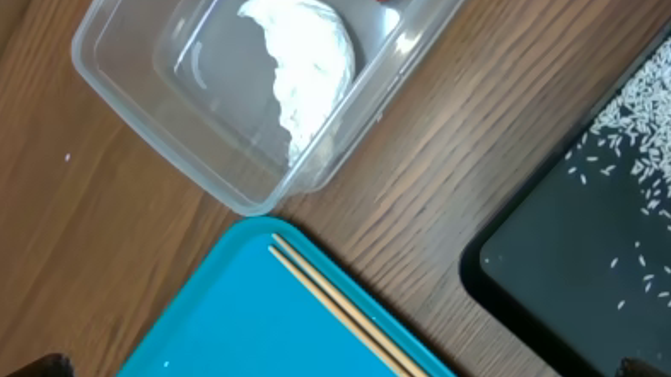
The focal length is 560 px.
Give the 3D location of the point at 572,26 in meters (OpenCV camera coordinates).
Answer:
(0.160, -0.109, 0.369)

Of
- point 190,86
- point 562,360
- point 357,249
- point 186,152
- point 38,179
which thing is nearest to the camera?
point 186,152

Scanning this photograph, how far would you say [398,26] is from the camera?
36.3 cm

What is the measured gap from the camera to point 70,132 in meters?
0.508

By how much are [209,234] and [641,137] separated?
33.2 centimetres

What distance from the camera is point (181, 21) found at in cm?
45.1

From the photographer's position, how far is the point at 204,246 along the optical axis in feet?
1.540

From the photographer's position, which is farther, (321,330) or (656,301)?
(321,330)

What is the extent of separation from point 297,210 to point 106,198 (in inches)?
7.33

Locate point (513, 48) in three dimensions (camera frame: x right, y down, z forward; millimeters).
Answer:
(123, -97, 382)

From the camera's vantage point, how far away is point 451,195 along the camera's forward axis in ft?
1.316

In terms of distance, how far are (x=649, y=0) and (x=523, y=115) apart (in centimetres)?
10.6

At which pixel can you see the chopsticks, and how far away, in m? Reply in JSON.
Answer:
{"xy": [388, 348], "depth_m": 0.415}

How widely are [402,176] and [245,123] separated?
5.26 inches

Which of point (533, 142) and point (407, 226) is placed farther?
point (407, 226)

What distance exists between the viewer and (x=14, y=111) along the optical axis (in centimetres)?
52.9

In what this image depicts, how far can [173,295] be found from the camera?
0.482 meters

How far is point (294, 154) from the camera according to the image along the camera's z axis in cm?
41.3
